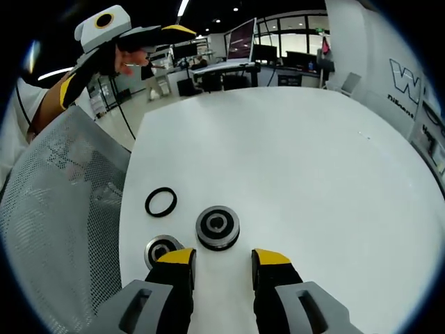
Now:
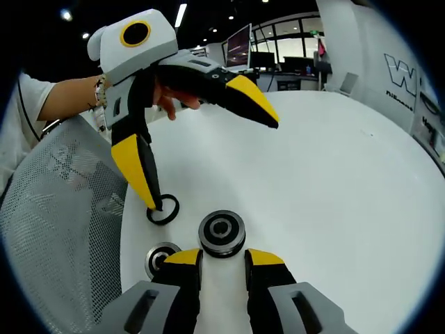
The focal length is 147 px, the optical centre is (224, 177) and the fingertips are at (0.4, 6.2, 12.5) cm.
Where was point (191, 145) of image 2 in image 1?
[188, 136]
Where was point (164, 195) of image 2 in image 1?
[161, 188]
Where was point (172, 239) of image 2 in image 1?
[170, 231]
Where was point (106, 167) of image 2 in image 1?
[101, 156]
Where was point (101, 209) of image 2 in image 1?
[97, 199]
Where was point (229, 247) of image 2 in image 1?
[225, 240]
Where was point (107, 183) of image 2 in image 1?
[103, 172]
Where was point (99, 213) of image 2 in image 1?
[98, 204]
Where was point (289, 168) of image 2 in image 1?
[285, 164]
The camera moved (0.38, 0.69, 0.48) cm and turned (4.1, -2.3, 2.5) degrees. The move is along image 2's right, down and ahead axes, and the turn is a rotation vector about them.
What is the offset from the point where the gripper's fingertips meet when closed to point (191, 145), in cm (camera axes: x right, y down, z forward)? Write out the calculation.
In image 1: (188, 136)
Lens distortion: small
With the camera's turn undone = (188, 136) rotated by (-4.1, 2.3, -2.5) degrees = (193, 149)
Shift in y = 149 - 145 = 4 px, too small to triangulate
Depth by eye: about 27.7 cm
Right of the camera: about -6.4 cm
Down from the camera: about -6.3 cm
From the fingertips = (right, down, depth) - fingertips = (-6.4, -6.3, 27.7) - (0.4, 6.2, 12.5) = (-6.8, -12.5, 15.2) cm
Is that point where the fingertips would close? no
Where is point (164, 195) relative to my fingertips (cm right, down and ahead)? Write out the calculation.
In image 1: (161, 188)
Lens distortion: small
With the camera's turn undone = (161, 188) rotated by (-4.1, 2.3, -2.5) degrees = (168, 201)
Shift in y = 201 - 195 = 6 px, too small to triangulate
Depth by eye: about 18.3 cm
Right of the camera: about -7.9 cm
Down from the camera: about 2.4 cm
From the fingertips = (right, down, depth) - fingertips = (-7.9, 2.4, 18.3) - (0.4, 6.2, 12.5) = (-8.3, -3.8, 5.8) cm
Is that point where the fingertips would close? no
